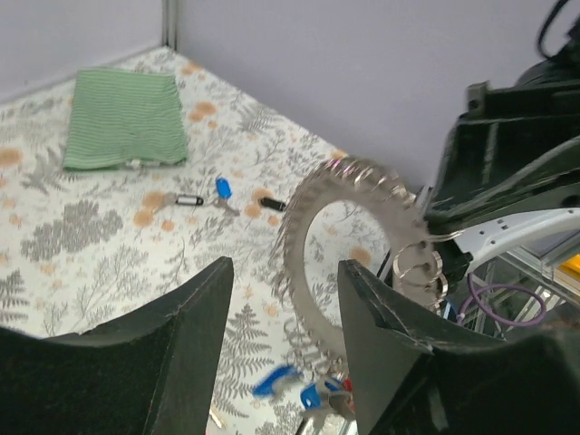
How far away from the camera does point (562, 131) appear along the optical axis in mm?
189

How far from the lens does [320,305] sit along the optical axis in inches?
20.97

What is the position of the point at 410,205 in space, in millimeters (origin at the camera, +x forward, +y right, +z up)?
(179, 60, 9)

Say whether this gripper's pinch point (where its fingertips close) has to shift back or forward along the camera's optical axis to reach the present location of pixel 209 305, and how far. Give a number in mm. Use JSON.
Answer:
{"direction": "back", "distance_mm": 39}

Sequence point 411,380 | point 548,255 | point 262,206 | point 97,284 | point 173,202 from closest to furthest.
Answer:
1. point 411,380
2. point 97,284
3. point 173,202
4. point 262,206
5. point 548,255

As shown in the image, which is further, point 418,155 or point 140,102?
point 418,155

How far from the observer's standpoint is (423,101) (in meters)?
0.693

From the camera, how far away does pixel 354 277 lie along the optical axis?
0.121 m

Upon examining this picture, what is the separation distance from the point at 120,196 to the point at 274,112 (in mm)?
402

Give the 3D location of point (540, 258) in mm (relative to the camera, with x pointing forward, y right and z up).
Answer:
(740, 527, -77)

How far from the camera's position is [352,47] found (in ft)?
2.291

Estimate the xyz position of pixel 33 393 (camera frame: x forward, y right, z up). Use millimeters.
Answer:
(41, -31, -20)

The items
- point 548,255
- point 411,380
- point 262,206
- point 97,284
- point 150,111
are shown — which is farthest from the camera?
point 548,255

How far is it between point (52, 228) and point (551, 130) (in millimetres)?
571

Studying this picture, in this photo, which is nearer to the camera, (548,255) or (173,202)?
(173,202)

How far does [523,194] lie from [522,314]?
0.597m

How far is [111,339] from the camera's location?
63mm

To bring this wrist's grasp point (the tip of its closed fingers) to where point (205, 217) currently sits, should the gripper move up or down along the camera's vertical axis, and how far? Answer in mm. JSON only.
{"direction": "up", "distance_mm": 27}

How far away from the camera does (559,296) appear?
0.700 metres

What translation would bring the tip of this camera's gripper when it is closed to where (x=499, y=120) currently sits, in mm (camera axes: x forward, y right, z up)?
(52, 124, 77)

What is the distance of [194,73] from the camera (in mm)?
819

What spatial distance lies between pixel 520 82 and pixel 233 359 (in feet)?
1.379

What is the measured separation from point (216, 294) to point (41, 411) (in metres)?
0.076

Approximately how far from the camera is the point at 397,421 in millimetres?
75

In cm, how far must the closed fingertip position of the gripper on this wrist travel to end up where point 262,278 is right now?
39.2

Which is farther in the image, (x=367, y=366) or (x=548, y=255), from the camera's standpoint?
(x=548, y=255)

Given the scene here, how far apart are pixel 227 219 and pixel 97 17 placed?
0.512 m
